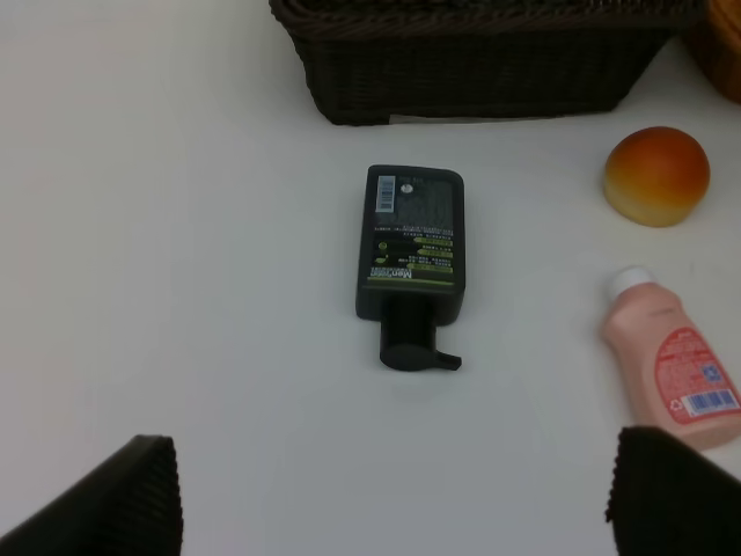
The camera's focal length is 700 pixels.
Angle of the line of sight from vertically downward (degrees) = 35
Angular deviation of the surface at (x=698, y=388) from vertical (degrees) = 83
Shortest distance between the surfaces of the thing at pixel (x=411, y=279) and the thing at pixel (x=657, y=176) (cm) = 10.7
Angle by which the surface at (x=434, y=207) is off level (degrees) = 2
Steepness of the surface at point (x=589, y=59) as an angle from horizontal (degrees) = 81
